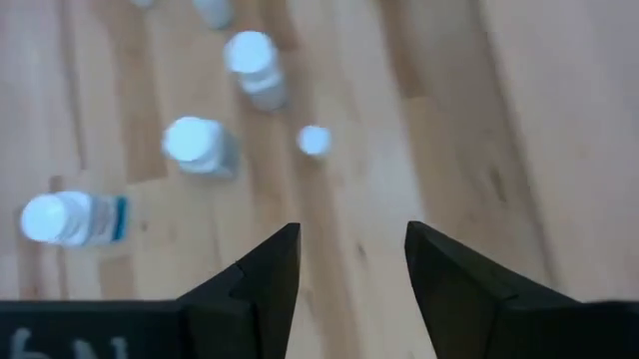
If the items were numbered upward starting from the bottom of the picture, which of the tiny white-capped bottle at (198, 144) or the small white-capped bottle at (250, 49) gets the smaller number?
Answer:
the tiny white-capped bottle
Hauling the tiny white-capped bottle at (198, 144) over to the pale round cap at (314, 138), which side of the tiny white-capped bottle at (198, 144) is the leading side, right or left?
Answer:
right
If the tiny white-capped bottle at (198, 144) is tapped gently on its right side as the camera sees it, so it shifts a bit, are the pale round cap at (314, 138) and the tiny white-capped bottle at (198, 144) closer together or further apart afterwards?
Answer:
further apart
